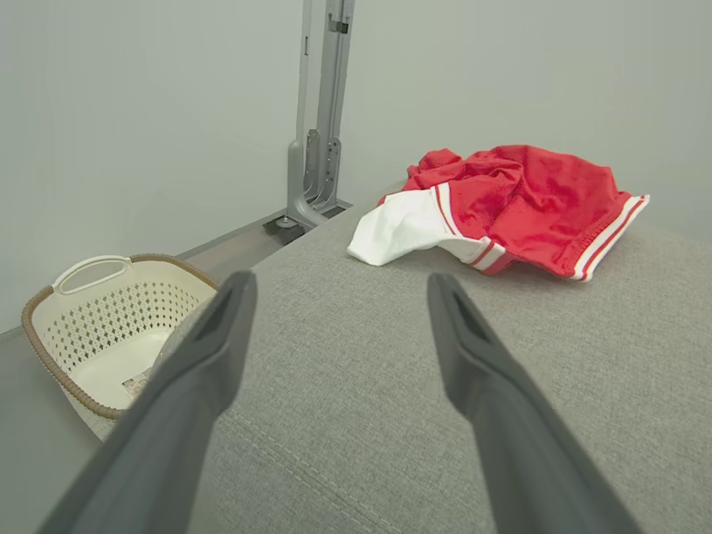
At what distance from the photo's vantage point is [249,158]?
0.822m

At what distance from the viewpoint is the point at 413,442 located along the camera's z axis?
221 millimetres

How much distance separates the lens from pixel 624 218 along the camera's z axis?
0.374 m

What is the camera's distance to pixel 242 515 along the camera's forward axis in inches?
7.80

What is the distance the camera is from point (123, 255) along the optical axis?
0.659m

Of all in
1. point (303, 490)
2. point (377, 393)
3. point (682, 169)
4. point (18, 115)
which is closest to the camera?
point (303, 490)

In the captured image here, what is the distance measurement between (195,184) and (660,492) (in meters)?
0.725

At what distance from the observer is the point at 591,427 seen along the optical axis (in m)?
0.240

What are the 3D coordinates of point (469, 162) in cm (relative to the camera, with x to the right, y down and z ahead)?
(11.6, -10.7, 44.2)

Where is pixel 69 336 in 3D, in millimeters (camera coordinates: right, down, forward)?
(-413, 100, 586)

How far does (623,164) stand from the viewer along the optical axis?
0.711 m

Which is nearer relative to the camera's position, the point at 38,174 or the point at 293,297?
the point at 293,297

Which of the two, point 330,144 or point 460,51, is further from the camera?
point 330,144

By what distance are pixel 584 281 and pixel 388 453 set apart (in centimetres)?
22.1

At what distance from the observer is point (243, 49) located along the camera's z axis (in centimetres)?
71.1

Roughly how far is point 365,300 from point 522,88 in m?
0.600

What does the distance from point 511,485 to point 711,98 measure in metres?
0.775

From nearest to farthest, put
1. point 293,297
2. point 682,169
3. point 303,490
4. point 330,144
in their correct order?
1. point 303,490
2. point 293,297
3. point 682,169
4. point 330,144

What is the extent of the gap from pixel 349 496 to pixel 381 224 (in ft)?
0.767

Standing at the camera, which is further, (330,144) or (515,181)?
(330,144)

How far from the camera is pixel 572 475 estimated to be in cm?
6.5

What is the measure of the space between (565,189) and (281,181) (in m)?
0.644

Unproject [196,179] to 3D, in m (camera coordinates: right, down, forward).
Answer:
(-0.280, -0.153, 0.731)
